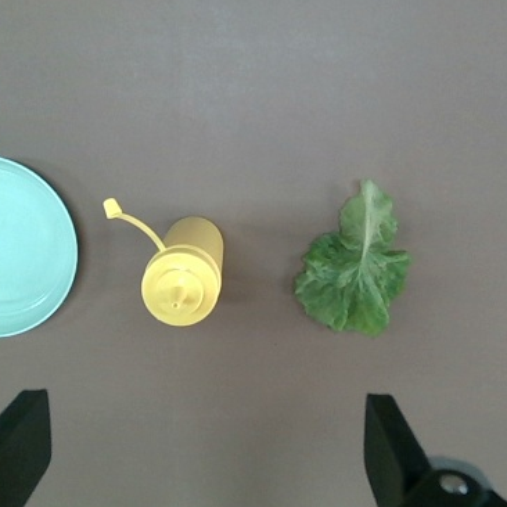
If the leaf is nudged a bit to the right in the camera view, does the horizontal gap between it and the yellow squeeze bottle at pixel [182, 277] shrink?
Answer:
no
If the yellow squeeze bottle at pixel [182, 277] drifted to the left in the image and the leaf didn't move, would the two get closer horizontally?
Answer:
no
